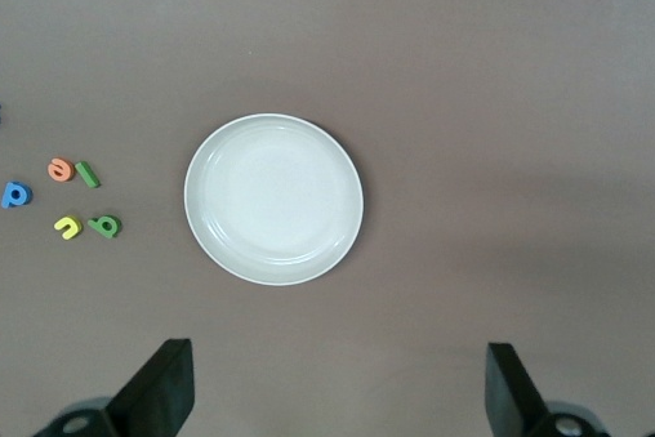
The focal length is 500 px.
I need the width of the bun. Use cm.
Can't see any bun.
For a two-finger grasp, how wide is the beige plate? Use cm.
20.1 centimetres.
